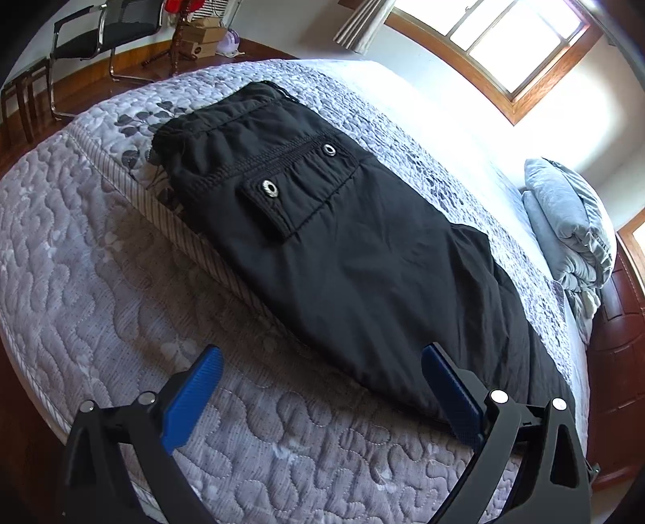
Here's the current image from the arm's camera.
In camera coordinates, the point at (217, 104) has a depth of 0.166 m.
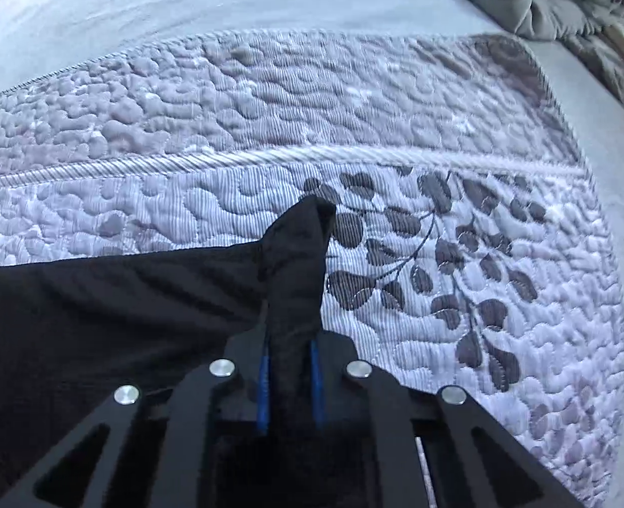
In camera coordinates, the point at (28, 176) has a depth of 0.160 m.
